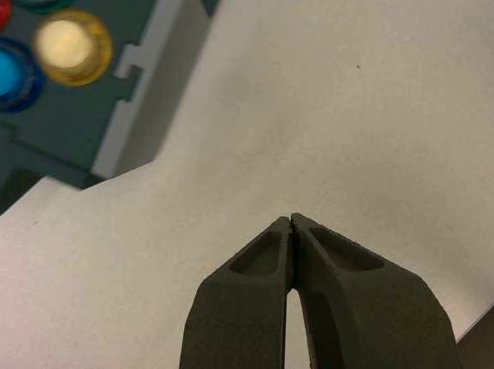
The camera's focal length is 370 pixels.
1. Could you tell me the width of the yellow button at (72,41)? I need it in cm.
The yellow button at (72,41): about 3.1 cm.
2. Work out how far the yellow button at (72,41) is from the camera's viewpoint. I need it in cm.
15.4 cm from the camera.
